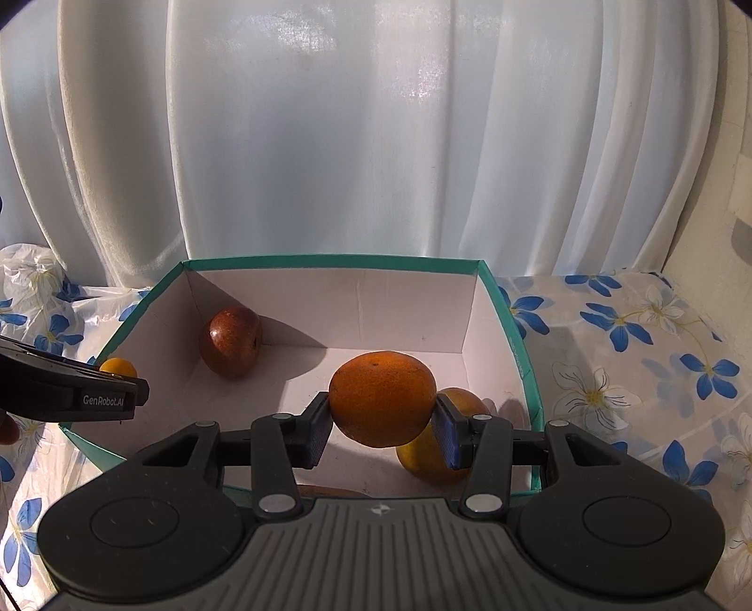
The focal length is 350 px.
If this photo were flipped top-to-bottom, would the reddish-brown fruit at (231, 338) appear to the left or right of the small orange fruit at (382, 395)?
left
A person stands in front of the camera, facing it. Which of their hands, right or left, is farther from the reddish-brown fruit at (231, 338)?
left
